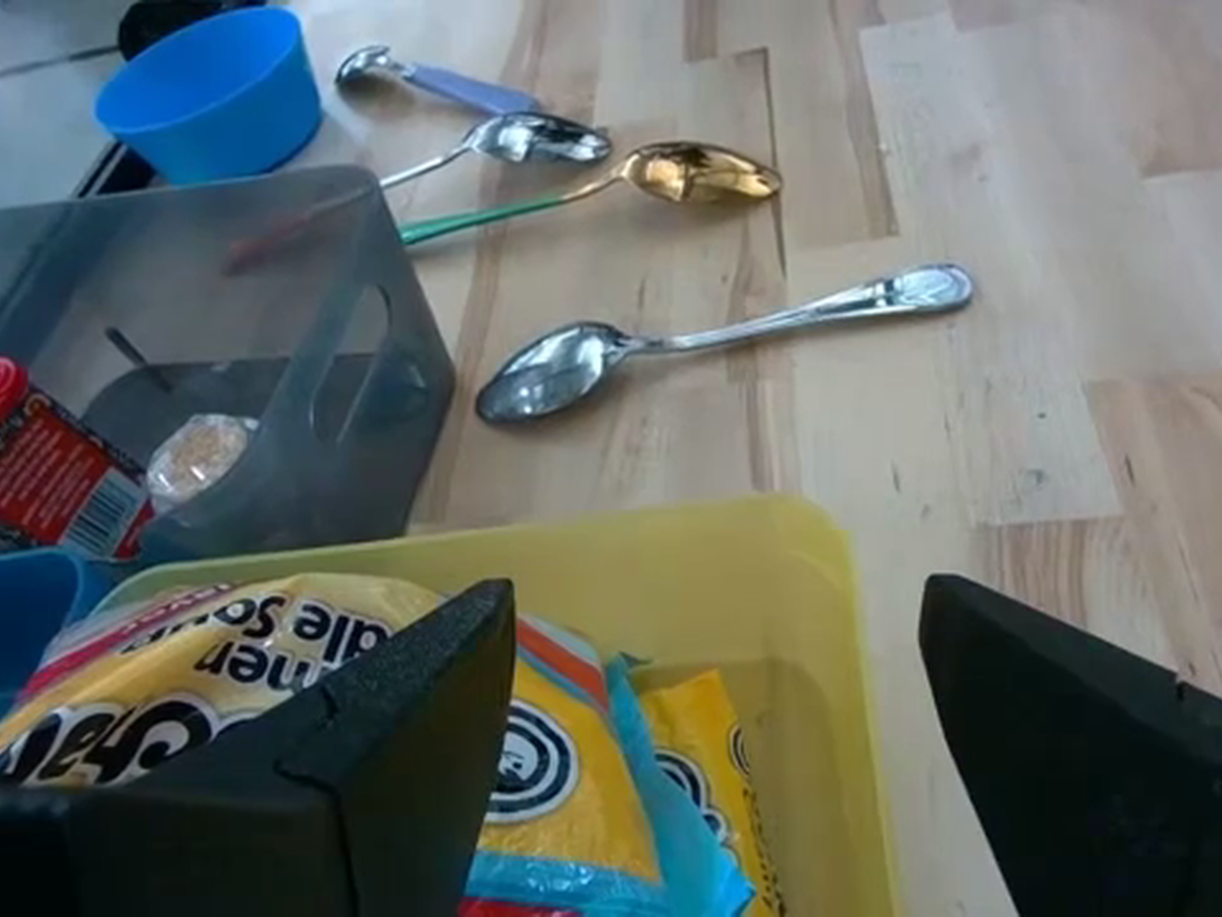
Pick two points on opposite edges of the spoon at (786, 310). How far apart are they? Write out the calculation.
True span ~ 17.2 cm
Edges: (484, 388), (955, 267)
Span in pixels = sqrt((955 - 484)**2 + (388 - 267)**2) = 486 px
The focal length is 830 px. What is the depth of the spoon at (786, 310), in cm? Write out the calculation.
Distance from the camera = focal length * true span / span in pixels = 830 * 17.2 / 486 = 29.4 cm
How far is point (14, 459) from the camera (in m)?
0.24
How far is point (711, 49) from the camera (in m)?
0.42
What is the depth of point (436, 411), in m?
0.30
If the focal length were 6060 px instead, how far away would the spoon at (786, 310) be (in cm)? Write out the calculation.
Distance from the camera = focal length * true span / span in pixels = 6060 * 17.2 / 486 = 214.5 cm
